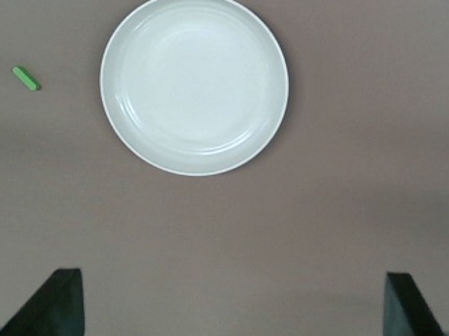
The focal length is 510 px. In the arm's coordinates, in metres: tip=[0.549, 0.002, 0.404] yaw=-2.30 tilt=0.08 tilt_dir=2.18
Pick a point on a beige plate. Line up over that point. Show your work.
Beige plate: at (194, 84)
Where the gripper would land: (265, 82)
Gap right in the image ≈ -0.078 m
Gap up in the image ≈ -0.003 m
Image right, in the arm's axes = (cos(yaw), sin(yaw)) = (cos(-2.30), sin(-2.30)) = (-0.666, -0.746)
Image up, in the arm's axes = (-sin(yaw), cos(yaw)) = (0.746, -0.666)
Move = gap right × image right + gap up × image up = -0.078 × (-0.666, -0.746) + (-0.003) × (0.746, -0.666) = (0.050, 0.060) m
Target = tip + move = (0.549, 0.002) + (0.050, 0.060) = (0.599, 0.062) m
Distance to move = √(0.050² + 0.060²) = 0.078 m
Lined up to begin with (within 0.02 m)? 0.078 ≥ 0.02, so no
